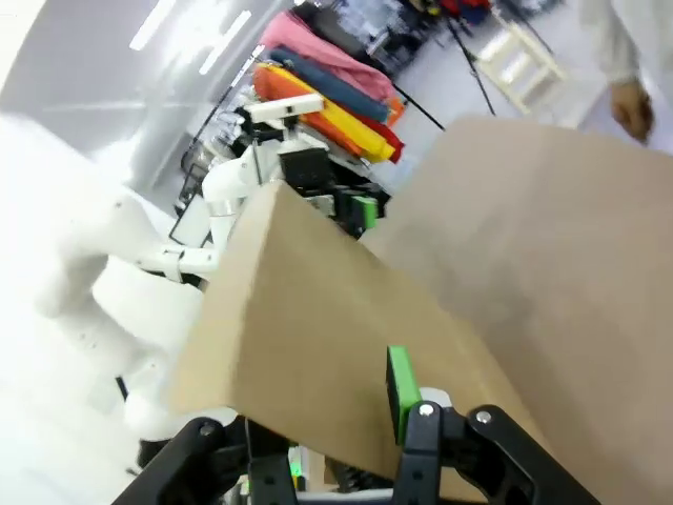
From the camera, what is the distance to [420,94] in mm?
4283

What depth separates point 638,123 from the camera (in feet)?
1.31

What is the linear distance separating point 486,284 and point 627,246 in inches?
7.03

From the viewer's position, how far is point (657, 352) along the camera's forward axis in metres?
0.20

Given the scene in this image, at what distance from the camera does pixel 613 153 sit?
33.1cm

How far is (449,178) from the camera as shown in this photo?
0.64m

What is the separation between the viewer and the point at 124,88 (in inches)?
110.16

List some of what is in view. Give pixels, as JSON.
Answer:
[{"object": "lid", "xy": [314, 317]}]

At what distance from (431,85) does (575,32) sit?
89.82 inches

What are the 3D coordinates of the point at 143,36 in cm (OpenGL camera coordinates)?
(-155.5, 179.3, -240.8)

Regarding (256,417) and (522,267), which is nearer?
(256,417)

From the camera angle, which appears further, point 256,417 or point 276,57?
point 276,57

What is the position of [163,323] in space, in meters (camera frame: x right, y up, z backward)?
(-0.872, -0.318, -1.763)

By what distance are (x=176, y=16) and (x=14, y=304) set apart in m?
2.68

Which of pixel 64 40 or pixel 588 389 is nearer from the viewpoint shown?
pixel 588 389

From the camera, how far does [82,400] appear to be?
1924 mm

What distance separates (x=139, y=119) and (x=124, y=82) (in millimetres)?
938

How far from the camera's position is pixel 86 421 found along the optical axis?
1.96m
